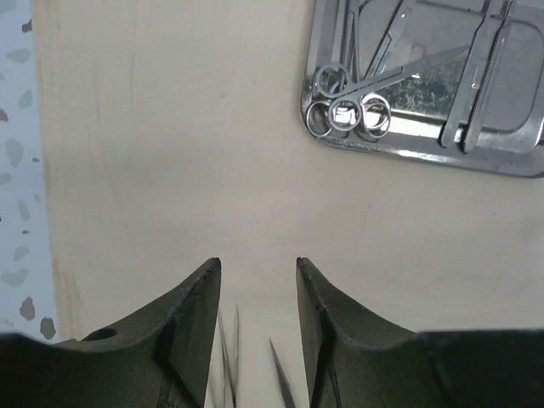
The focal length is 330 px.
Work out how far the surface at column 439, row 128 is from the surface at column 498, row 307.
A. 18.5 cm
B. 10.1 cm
A
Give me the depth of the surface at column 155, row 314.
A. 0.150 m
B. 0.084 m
B
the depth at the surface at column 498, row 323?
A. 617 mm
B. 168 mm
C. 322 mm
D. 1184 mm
C
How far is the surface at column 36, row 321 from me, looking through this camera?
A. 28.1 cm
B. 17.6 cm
A
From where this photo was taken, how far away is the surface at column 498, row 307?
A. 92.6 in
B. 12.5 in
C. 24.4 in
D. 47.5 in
B
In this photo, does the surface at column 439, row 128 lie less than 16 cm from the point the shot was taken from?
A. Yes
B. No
B
